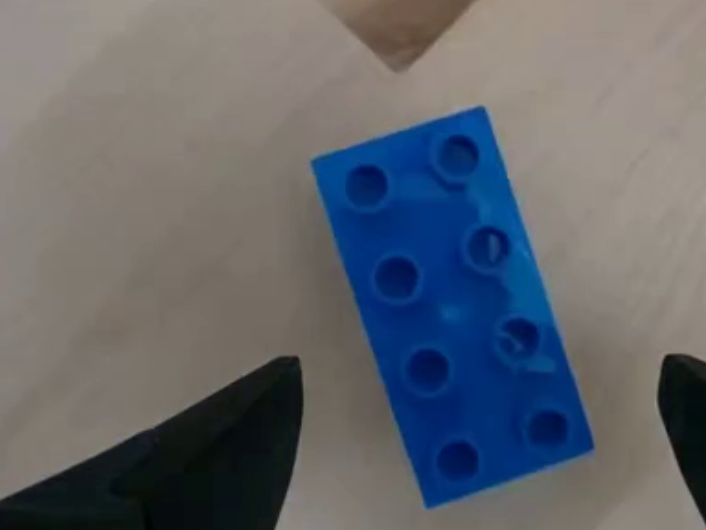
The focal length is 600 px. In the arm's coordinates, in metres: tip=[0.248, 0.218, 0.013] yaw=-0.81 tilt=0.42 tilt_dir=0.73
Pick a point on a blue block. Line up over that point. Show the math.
Blue block: at (453, 304)
Where the gripper would land: (477, 380)
Gap right in the picture ≈ -0.005 m
Gap up in the picture ≈ 0.014 m
Picture right, in the arm's axes = (cos(yaw), sin(yaw)) = (cos(-0.81), sin(-0.81)) = (0.689, -0.724)
Picture up, in the arm's axes = (-sin(yaw), cos(yaw)) = (0.724, 0.689)
Move = gap right * picture right + gap up * picture up = -0.005 * (0.689, -0.724) + 0.014 * (0.724, 0.689) = (0.007, 0.013) m
Target = tip + move = (0.248, 0.218) + (0.007, 0.013) = (0.255, 0.231) m
Distance to move = sqrt(0.007^2 + 0.013^2) = 0.015 m
Lined up already (within 0.02 m)? 0.015 < 0.02, so yes
